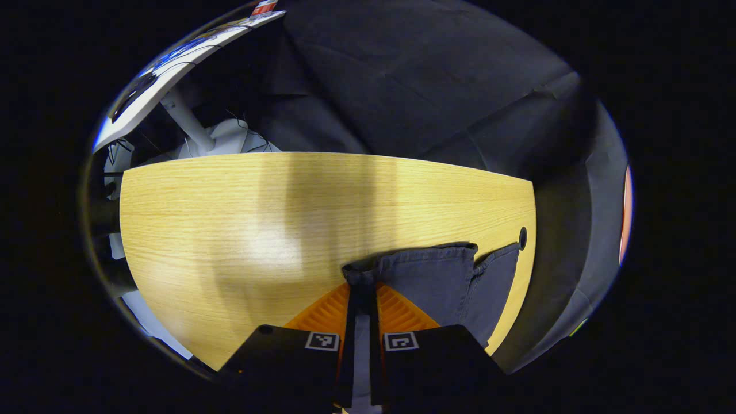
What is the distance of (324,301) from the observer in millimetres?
104

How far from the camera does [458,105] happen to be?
0.371 m

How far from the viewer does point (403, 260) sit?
0.479 ft

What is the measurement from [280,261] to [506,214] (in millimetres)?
303

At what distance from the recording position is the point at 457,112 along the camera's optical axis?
39.3cm

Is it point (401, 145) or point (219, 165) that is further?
point (401, 145)

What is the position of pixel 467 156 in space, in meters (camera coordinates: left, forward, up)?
(-0.337, 0.524, 0.205)

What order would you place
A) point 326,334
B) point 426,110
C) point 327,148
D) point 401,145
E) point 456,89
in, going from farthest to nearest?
point 327,148 → point 401,145 → point 426,110 → point 456,89 → point 326,334

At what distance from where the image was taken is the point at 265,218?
10.9 cm

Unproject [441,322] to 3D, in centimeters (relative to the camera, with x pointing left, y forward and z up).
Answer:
(-8.7, 16.5, -14.9)

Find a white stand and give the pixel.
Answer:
(190,121)

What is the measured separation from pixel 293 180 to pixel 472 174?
19.7 cm

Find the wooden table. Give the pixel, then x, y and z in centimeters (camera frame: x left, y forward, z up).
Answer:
(230, 219), at (9.1, 9.8, -0.7)

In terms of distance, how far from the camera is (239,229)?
10.1 cm

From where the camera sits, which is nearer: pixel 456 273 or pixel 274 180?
pixel 274 180

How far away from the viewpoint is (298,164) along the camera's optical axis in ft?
0.383

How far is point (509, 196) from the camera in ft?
0.778

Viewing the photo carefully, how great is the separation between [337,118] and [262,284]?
0.707 m
